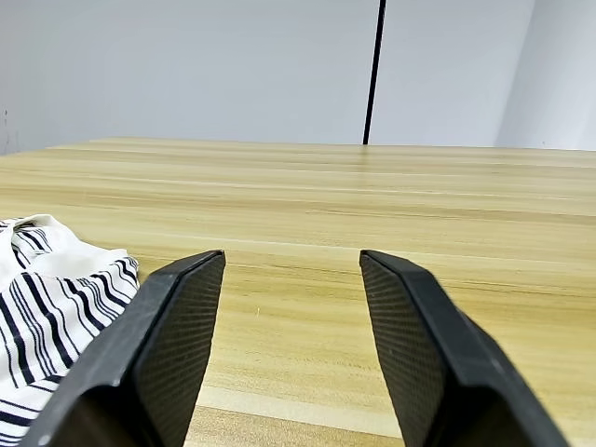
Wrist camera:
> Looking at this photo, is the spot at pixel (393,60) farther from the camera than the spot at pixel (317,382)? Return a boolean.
True
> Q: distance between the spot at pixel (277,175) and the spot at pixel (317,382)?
16.7in
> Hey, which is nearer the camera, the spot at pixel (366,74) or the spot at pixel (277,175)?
The spot at pixel (277,175)
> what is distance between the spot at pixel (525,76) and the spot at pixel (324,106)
25.2in
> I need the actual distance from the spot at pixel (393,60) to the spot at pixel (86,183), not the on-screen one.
37.5in
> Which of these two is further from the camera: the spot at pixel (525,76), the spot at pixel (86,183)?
The spot at pixel (525,76)
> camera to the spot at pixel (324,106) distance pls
39.2in
